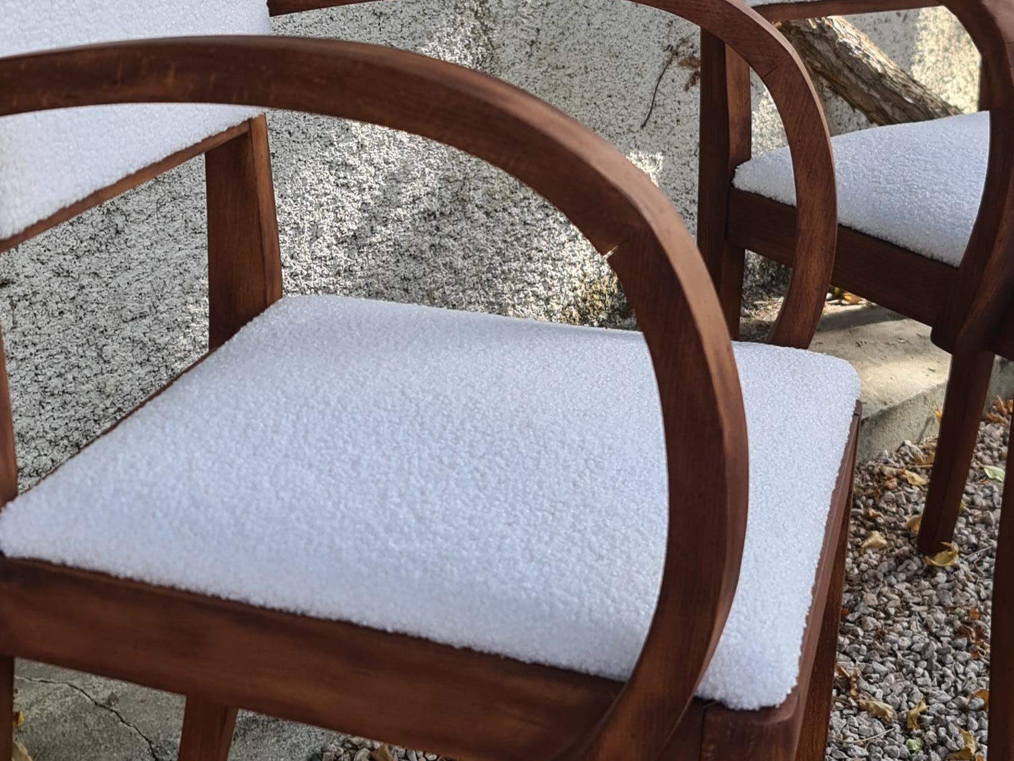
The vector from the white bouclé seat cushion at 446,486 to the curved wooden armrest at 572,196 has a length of 0.21 metres.
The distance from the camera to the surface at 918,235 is 1.75 metres.
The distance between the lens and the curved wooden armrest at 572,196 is 1.10 metres.
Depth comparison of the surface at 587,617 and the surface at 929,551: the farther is the surface at 929,551.
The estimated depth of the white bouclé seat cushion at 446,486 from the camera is 1.21 metres.
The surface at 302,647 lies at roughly 1.20 metres from the camera.
